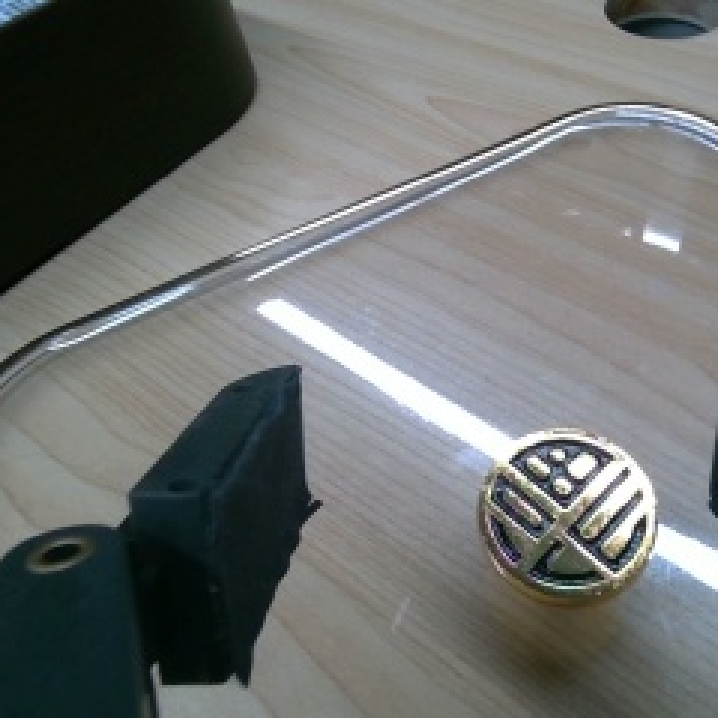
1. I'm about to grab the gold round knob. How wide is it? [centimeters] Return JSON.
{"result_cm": 3.1}
